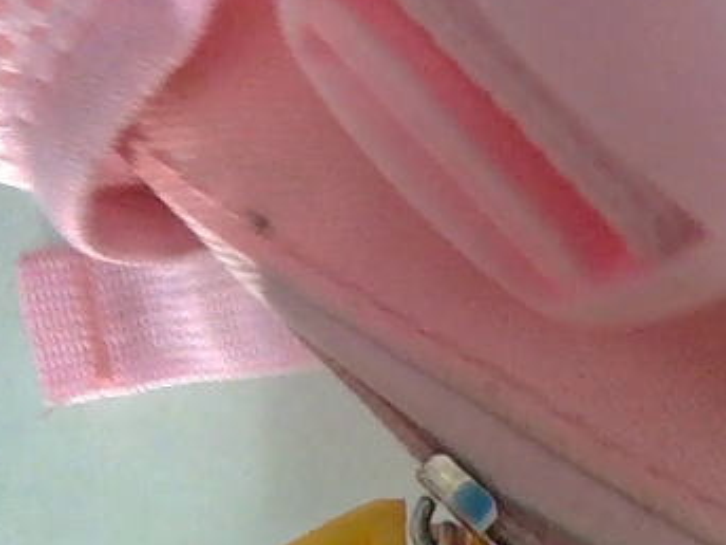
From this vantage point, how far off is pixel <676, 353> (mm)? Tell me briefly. The distance from the camera to pixel <676, 353> is 67 mm.
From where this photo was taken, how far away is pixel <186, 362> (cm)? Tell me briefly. The depth of pixel <186, 362> is 15.0 cm.
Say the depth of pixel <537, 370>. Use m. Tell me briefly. Pixel <537, 370> has a depth from the camera of 0.068 m.
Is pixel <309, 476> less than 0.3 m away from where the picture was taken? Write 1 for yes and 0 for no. 1
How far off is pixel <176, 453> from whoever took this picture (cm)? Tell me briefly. Measured from the camera, pixel <176, 453> is 15.2 cm away.
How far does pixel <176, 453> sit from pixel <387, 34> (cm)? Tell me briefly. The Euclidean distance from pixel <387, 34> to pixel <176, 453> measures 10.3 cm.
